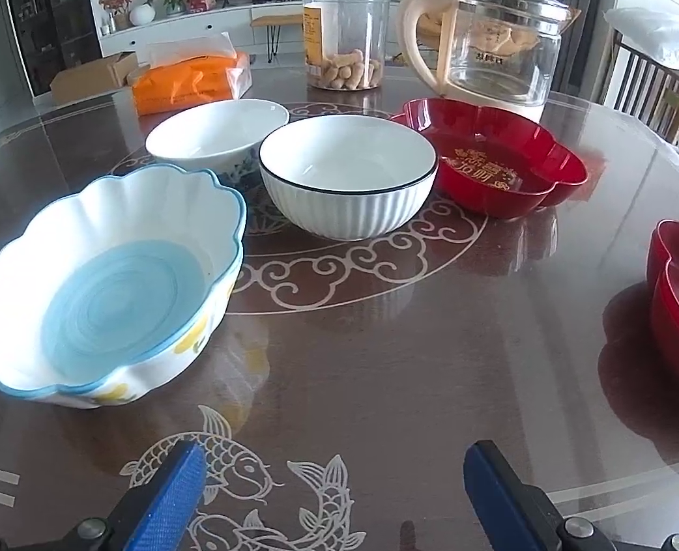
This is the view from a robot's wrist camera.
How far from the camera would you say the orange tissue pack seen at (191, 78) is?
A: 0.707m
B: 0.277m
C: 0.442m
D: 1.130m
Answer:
C
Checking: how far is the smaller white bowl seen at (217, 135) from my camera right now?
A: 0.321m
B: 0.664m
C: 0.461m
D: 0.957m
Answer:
A
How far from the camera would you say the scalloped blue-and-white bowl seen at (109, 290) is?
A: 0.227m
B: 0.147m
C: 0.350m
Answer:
A
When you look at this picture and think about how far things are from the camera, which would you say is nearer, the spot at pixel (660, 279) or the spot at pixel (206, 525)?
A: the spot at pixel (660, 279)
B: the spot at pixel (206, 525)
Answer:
B
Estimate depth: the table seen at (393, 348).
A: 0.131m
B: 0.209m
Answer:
B
